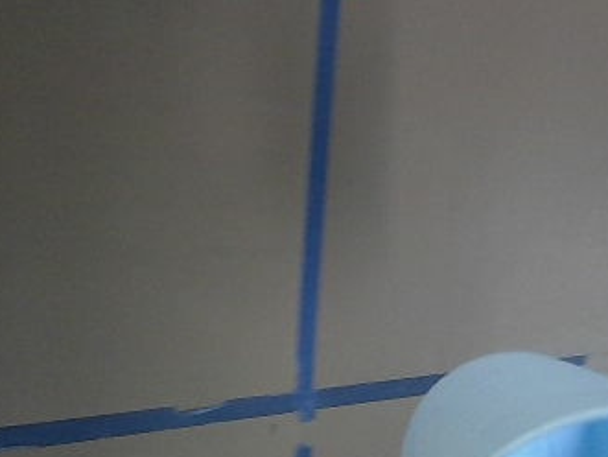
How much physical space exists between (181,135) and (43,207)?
62mm

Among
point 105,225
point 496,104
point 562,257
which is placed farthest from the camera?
point 562,257

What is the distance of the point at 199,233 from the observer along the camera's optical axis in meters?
0.363

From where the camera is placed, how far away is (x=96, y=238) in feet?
1.123

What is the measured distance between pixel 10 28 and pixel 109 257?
0.300 ft

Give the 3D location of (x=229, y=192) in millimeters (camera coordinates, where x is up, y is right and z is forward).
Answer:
(15, -32, 368)

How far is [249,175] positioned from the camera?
37.1cm

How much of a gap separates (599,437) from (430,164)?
21.8 centimetres

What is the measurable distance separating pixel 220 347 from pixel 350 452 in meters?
0.092

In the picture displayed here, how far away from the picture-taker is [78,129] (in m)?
0.335

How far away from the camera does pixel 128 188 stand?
1.137 ft

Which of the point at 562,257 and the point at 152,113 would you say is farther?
the point at 562,257

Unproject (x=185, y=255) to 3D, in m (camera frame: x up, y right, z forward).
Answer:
(-0.011, -0.050, 0.361)

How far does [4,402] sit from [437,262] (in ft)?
0.695

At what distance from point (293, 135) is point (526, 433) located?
24.9cm

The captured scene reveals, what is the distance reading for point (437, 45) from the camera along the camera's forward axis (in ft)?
1.352

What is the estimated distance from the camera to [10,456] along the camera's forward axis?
0.334 m

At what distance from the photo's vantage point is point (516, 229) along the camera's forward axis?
44.9cm

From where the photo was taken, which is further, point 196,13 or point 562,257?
point 562,257

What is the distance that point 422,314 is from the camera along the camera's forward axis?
42.5cm

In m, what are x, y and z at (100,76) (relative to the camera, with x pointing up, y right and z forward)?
(0.058, -0.078, 0.337)

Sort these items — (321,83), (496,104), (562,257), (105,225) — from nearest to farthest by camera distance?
(105,225) < (321,83) < (496,104) < (562,257)

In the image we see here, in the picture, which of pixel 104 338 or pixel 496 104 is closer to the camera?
pixel 104 338
